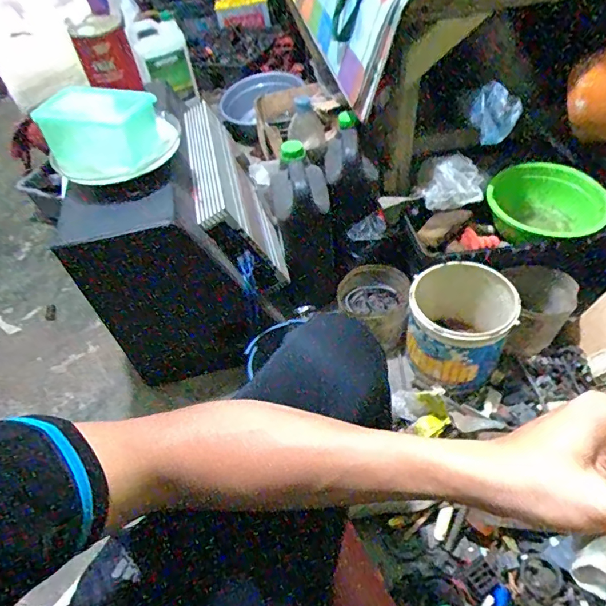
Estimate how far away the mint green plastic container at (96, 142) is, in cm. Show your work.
Opposite edges: (40, 131), (179, 132)
Actual size: about 22.7 cm
Size in pixels = sqrt((179 - 40)^2 + (132 - 131)^2) = 139 px
Focal length: about 450 px
Distance = focal length * actual size / size in pixels = 450 * 22.7 / 139 = 73.5 cm
